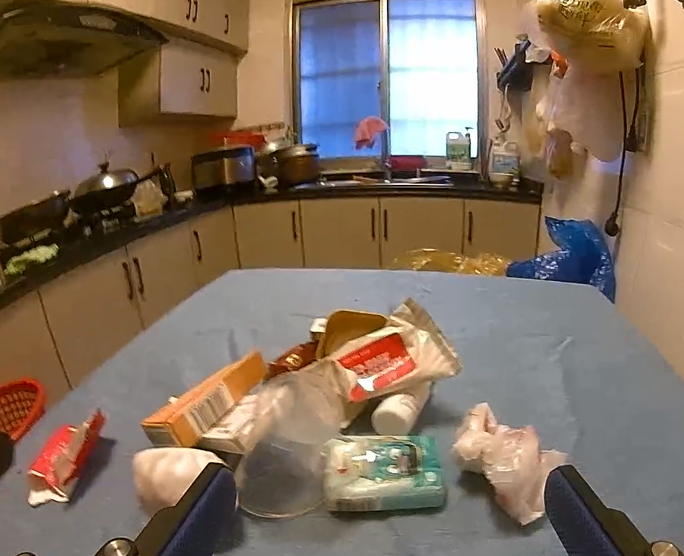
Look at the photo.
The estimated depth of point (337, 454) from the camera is 0.243 metres.
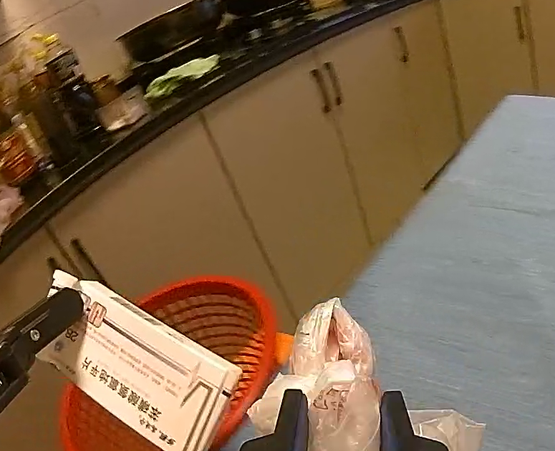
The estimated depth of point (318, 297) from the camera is 1.274 metres.
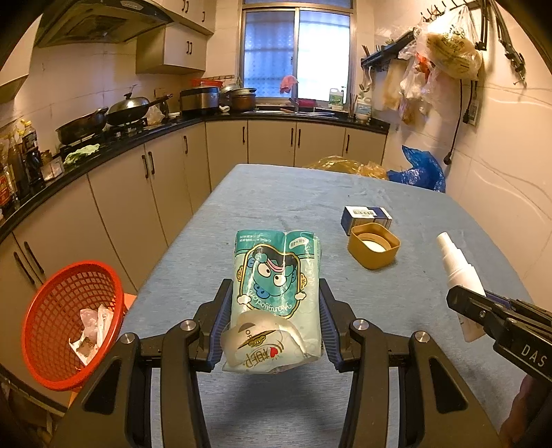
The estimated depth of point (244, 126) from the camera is 1.471 metres.
